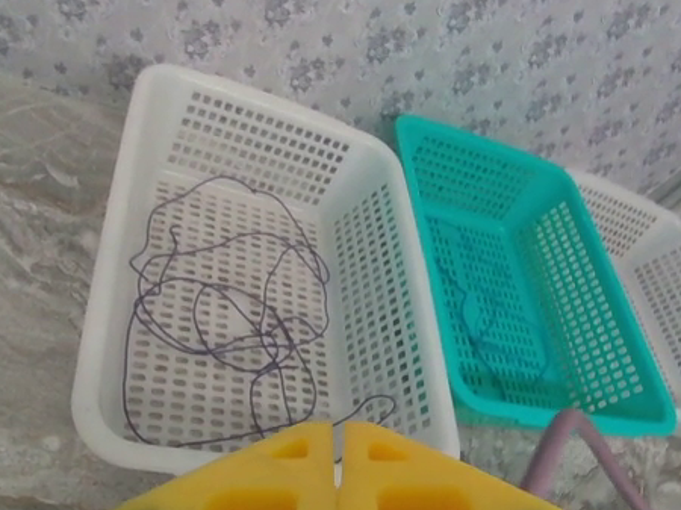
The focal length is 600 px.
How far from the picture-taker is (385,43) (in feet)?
1.988

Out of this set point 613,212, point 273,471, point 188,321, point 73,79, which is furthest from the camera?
point 613,212

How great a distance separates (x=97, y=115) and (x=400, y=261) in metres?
0.330

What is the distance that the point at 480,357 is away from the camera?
641 millimetres

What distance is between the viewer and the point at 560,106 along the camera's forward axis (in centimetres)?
72.0

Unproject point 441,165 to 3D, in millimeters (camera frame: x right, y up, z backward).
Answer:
(121, 108, -714)

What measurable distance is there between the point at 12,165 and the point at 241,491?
51.6 cm

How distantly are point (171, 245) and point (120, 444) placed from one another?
0.238 metres

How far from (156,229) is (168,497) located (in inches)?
19.04

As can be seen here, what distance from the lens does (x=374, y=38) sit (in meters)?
0.599

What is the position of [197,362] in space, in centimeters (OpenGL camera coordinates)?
(-11.5, -8.6, -47.7)

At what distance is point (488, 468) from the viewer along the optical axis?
57.1 cm

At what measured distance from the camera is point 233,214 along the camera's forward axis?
583 millimetres

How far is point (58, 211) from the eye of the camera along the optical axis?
496 millimetres

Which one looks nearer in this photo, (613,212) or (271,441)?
(271,441)

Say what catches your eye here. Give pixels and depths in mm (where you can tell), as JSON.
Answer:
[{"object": "dark cable", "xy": [214, 309]}, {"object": "blue cable", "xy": [486, 317]}, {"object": "teal basket", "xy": [503, 171], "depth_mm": 735}]

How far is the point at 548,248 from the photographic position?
73.6 centimetres

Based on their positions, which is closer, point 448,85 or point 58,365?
point 58,365
